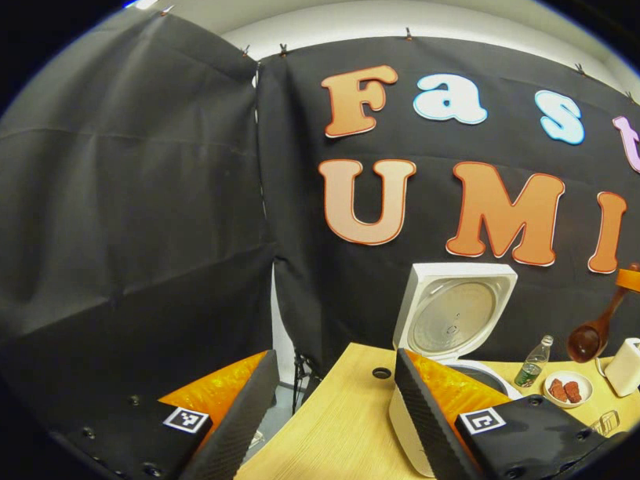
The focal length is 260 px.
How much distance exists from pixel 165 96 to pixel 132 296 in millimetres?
573

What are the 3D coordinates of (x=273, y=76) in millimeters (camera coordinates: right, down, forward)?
(-222, -843, 896)

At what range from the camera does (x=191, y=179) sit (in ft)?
1.935

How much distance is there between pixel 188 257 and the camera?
565 mm

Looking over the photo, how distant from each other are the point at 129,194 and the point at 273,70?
934 mm

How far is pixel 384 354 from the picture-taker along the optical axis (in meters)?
0.755

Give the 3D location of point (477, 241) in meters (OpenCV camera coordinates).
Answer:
(0.454, 0.000, 0.624)

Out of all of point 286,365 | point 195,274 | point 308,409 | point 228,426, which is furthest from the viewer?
point 286,365

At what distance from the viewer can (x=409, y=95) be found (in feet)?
2.176

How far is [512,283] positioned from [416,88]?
72.7 centimetres

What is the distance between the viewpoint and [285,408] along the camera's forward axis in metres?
1.184

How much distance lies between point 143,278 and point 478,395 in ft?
1.845

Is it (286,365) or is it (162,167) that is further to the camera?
(286,365)

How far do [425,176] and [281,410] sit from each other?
1.560m

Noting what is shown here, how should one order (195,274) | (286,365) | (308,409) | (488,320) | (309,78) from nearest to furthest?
1. (488,320)
2. (308,409)
3. (195,274)
4. (309,78)
5. (286,365)

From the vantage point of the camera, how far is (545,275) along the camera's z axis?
0.523 metres

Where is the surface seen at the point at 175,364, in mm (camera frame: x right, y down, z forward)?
(-384, 356, 497)

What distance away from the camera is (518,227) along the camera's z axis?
1.824ft

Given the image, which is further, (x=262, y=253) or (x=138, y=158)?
(x=262, y=253)

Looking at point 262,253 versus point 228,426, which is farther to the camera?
point 262,253

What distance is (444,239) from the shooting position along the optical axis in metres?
0.681

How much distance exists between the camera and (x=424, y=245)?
717mm

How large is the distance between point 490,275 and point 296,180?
2.528 feet
